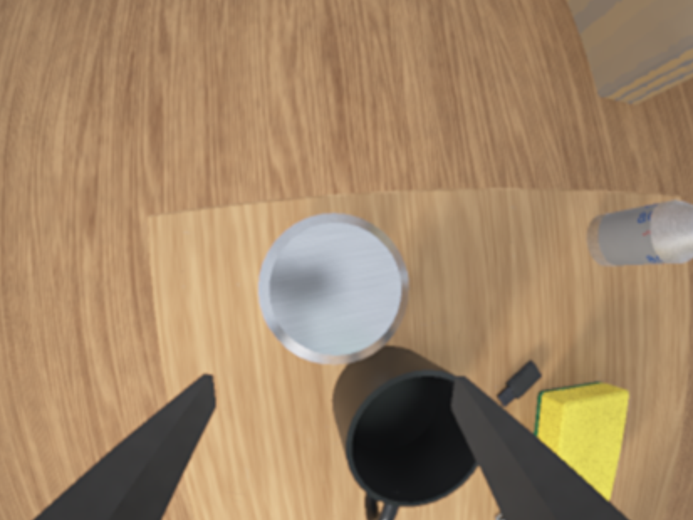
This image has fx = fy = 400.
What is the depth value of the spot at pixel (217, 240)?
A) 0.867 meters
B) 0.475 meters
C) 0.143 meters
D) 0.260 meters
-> D
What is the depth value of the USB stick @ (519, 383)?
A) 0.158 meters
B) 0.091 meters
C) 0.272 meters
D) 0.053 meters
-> C
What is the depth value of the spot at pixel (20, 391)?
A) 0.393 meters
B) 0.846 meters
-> B
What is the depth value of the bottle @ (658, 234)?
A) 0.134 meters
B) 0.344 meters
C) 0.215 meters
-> C
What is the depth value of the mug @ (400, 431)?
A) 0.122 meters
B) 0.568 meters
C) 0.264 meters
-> C
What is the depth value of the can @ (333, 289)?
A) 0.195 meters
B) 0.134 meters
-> B
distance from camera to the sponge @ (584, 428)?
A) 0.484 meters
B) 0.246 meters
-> B
